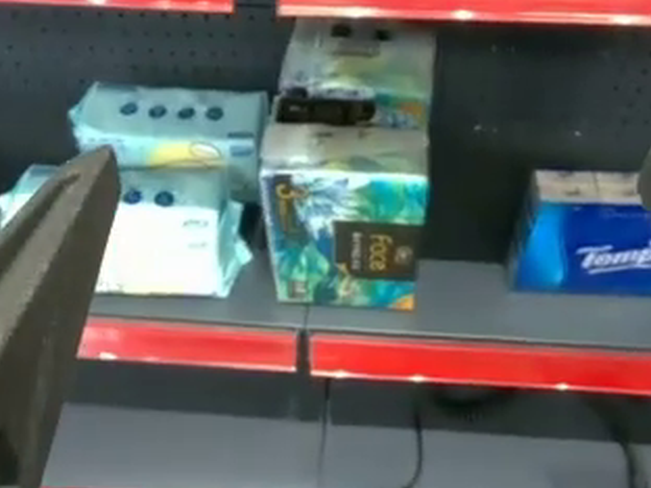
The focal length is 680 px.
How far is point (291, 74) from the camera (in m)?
0.600
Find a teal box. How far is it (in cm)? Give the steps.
Location: (341, 174)
Edges: (264, 211), (424, 220)
Apparent size = sqrt((424 - 264)**2 + (220 - 211)**2) = 160 px
True size ~ 13.2 cm
Distance from the camera = focal length * true size / apparent size = 680 * 13.2 / 160 = 56.1 cm
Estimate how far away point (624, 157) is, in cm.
81.8
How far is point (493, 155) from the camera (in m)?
0.812
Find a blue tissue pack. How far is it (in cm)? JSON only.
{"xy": [587, 251], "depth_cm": 62.3}
